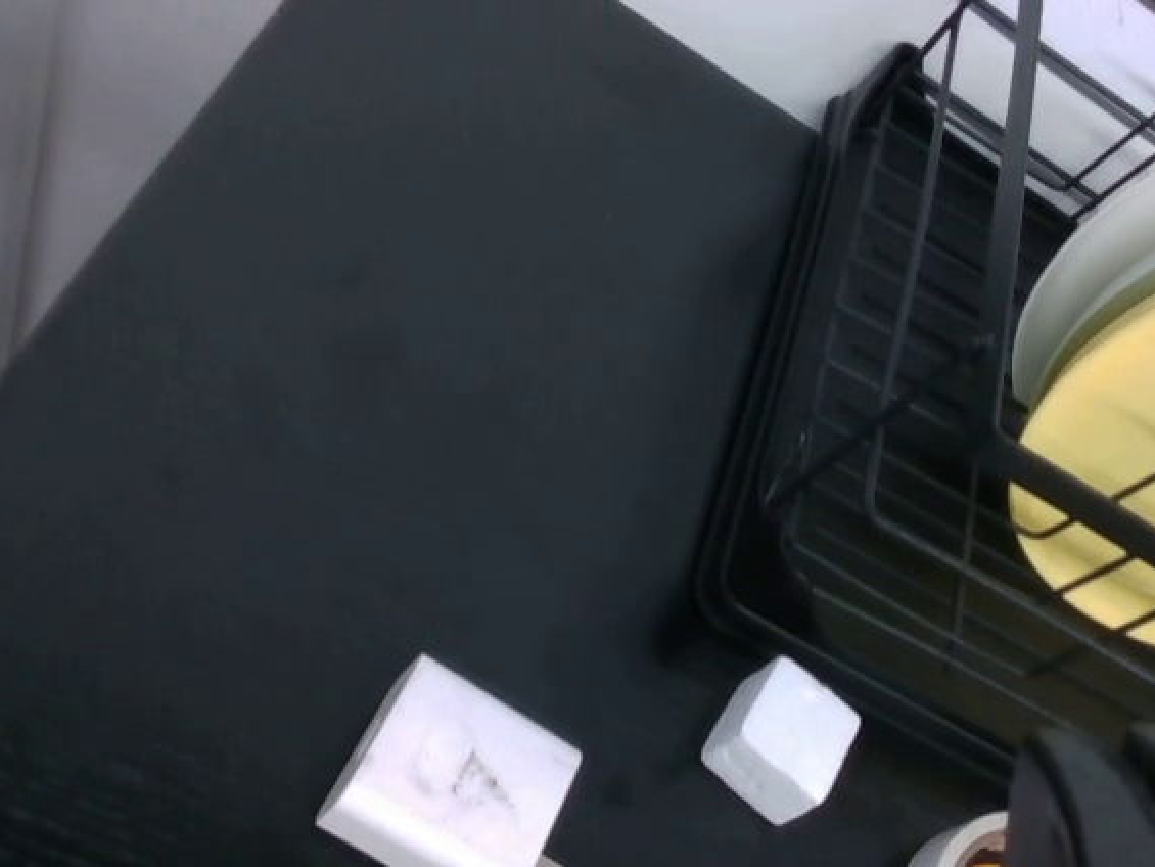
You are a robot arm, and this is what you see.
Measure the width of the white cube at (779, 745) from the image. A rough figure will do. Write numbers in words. Forty-one millimetres
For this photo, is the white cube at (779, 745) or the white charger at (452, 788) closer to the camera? The white charger
